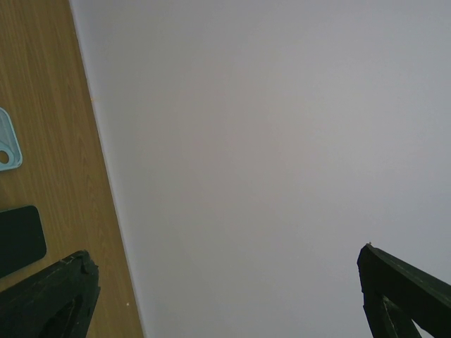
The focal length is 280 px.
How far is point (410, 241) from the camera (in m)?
0.499
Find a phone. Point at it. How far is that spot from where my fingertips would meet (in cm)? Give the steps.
Where the fingertips would meet: pixel (228, 264), depth ≈ 9.6 cm
Phone: pixel (22, 241), depth ≈ 32.6 cm
Ahead = object depth - fingertip depth = 32.6 - 9.6 = 23.0 cm
Right of the fingertips ≈ -24.4 cm
Down from the fingertips ≈ 5.2 cm
Total distance = √(ahead² + right² + down²) = √(23.0² + (-24.4)² + 5.2²) = 33.9 cm
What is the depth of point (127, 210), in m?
0.575
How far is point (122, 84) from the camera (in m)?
0.546
